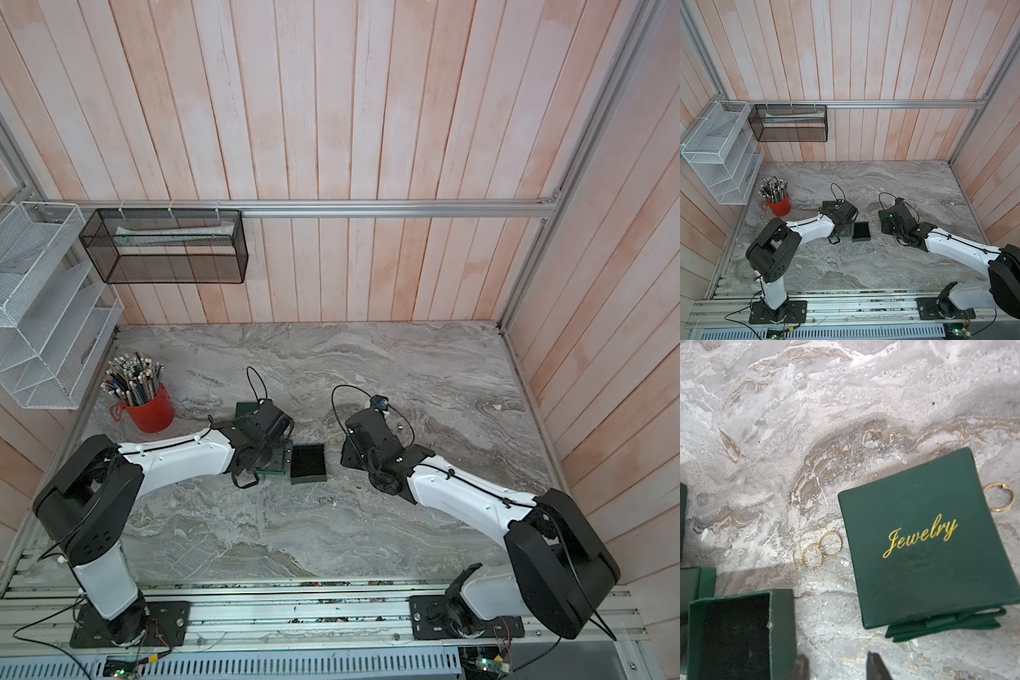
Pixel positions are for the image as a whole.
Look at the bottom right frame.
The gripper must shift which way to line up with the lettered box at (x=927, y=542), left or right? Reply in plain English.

To line up with the lettered box at (x=927, y=542), the gripper must shift right.

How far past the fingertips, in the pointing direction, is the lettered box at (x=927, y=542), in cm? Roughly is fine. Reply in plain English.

The forward distance from the fingertips along the gripper's axis to the lettered box at (x=927, y=542) is 6 centimetres.

